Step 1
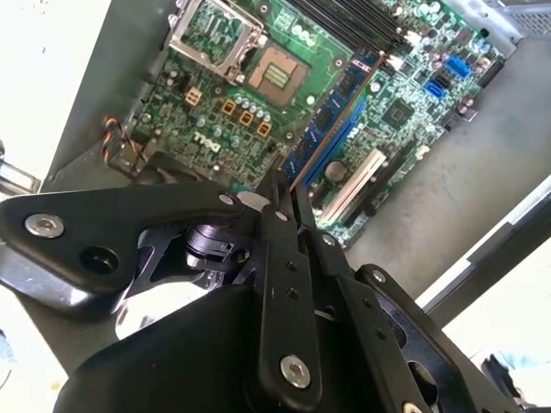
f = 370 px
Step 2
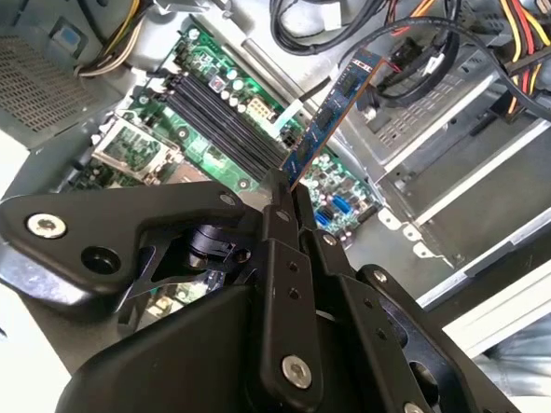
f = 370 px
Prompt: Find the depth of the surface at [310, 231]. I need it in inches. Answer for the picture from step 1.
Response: ~5.1 inches.

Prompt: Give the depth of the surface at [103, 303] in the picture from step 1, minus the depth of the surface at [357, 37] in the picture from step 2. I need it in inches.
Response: -9.8 inches.

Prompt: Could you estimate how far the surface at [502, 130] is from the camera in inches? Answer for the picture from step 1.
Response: ~11.2 inches.

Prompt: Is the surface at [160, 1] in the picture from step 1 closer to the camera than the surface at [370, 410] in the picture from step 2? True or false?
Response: False.

